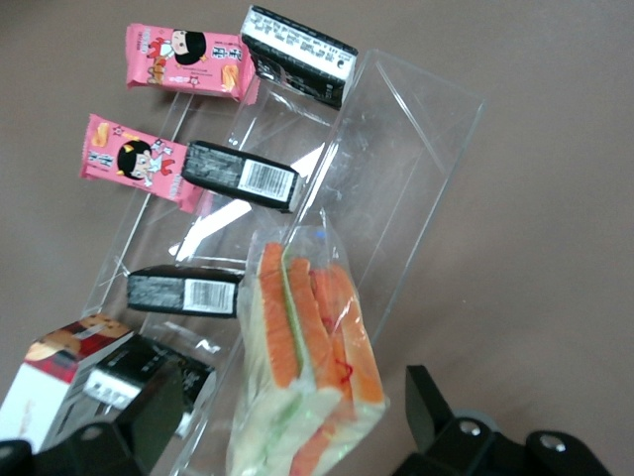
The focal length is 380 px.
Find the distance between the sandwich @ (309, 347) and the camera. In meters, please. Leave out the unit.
0.146
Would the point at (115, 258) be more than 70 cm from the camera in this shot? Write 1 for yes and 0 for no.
0
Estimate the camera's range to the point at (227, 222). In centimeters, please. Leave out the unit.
38.8
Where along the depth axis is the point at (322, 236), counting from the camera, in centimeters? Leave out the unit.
22.2
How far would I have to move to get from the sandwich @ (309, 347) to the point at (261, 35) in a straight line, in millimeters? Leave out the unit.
198
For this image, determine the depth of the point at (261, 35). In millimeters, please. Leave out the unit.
241
